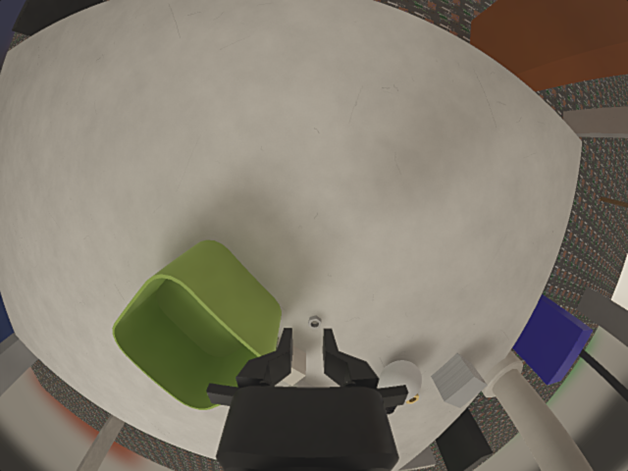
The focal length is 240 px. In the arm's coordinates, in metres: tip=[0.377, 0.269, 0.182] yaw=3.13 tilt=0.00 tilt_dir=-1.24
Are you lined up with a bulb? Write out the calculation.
Bulb: pixel (399, 377)
Going straight down, the gripper lands at: (308, 270)
Error right in the image ≈ 0.104 m
Error up in the image ≈ -0.119 m
Image right, in the arm's axes = (cos(yaw), sin(yaw)) = (cos(3.13), sin(3.13)) = (-1.000, 0.012)
Image up, in the arm's axes = (-sin(yaw), cos(yaw)) = (-0.012, -1.000)
Move = error right · image right + error up · image up = 0.104 · (-1.000, 0.012) + (-0.119) · (-0.012, -1.000) = (-0.103, 0.120) m
New position = tip + move = (0.377, 0.269) + (-0.103, 0.120) = (0.274, 0.389) m
Length of the move = √((-0.103)² + 0.120²) = 0.158 m
Lined up (within 0.02 m)? 0.158 ≥ 0.02, so no
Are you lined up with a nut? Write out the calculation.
Nut: pixel (314, 325)
Going straight down, the gripper lands at: (308, 270)
Error right in the image ≈ 0.007 m
Error up in the image ≈ -0.064 m
Image right, in the arm's axes = (cos(yaw), sin(yaw)) = (cos(3.13), sin(3.13)) = (-1.000, 0.012)
Image up, in the arm's axes = (-sin(yaw), cos(yaw)) = (-0.012, -1.000)
Move = error right · image right + error up · image up = 0.007 · (-1.000, 0.012) + (-0.064) · (-0.012, -1.000) = (-0.006, 0.064) m
New position = tip + move = (0.377, 0.269) + (-0.006, 0.064) = (0.371, 0.333) m
Length of the move = √((-0.006)² + 0.064²) = 0.064 m
Lined up (within 0.02 m)? 0.064 ≥ 0.02, so no
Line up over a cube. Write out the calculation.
Cube: pixel (458, 381)
Going straight down, the gripper lands at: (308, 270)
Error right in the image ≈ 0.198 m
Error up in the image ≈ -0.149 m
Image right, in the arm's axes = (cos(yaw), sin(yaw)) = (cos(3.13), sin(3.13)) = (-1.000, 0.012)
Image up, in the arm's axes = (-sin(yaw), cos(yaw)) = (-0.012, -1.000)
Move = error right · image right + error up · image up = 0.198 · (-1.000, 0.012) + (-0.149) · (-0.012, -1.000) = (-0.196, 0.151) m
New position = tip + move = (0.377, 0.269) + (-0.196, 0.151) = (0.181, 0.420) m
Length of the move = √((-0.196)² + 0.151²) = 0.247 m
Lined up already (within 0.02 m)? 0.247 ≥ 0.02, so no
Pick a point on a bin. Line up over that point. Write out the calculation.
Bin: pixel (189, 332)
Going straight down, the gripper lands at: (308, 270)
Error right in the image ≈ -0.144 m
Error up in the image ≈ -0.088 m
Image right, in the arm's axes = (cos(yaw), sin(yaw)) = (cos(3.13), sin(3.13)) = (-1.000, 0.012)
Image up, in the arm's axes = (-sin(yaw), cos(yaw)) = (-0.012, -1.000)
Move = error right · image right + error up · image up = -0.144 · (-1.000, 0.012) + (-0.088) · (-0.012, -1.000) = (0.145, 0.086) m
New position = tip + move = (0.377, 0.269) + (0.145, 0.086) = (0.522, 0.355) m
Length of the move = √(0.145² + 0.086²) = 0.169 m
Lined up already (within 0.02 m)? 0.169 ≥ 0.02, so no
